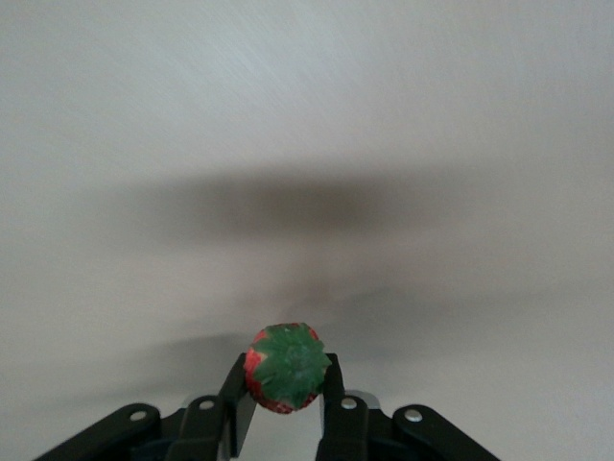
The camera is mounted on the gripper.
From this photo, how wide is the strawberry at 286,360 in cm? Use a full sentence.
The strawberry at 286,360 is approximately 2.9 centimetres in width.
